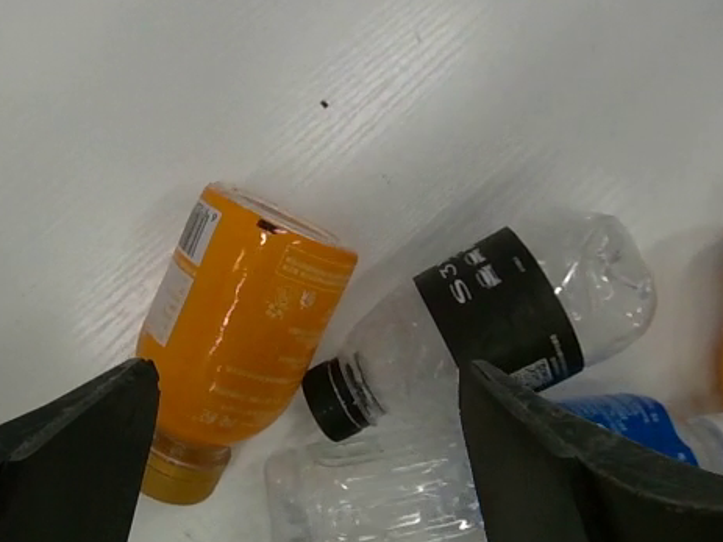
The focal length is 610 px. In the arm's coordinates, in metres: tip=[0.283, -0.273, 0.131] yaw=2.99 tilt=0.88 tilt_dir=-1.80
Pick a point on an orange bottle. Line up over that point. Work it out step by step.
Orange bottle: at (242, 316)
Where the gripper would land: (298, 343)
Gap right in the picture ≈ -0.019 m
Gap up in the picture ≈ 0.010 m
Picture right, in the arm's axes = (cos(yaw), sin(yaw)) = (cos(2.99), sin(2.99)) = (-0.989, 0.151)
Picture up, in the arm's axes = (-sin(yaw), cos(yaw)) = (-0.151, -0.989)
Move = gap right × picture right + gap up × picture up = -0.019 × (-0.989, 0.151) + 0.010 × (-0.151, -0.989) = (0.017, -0.013) m
Goal = tip + move = (0.283, -0.273) + (0.017, -0.013) = (0.300, -0.286) m
Distance to move = √(0.017² + (-0.013)²) = 0.021 m
Lined up to begin with (within 0.02 m)? 0.021 ≥ 0.02, so no
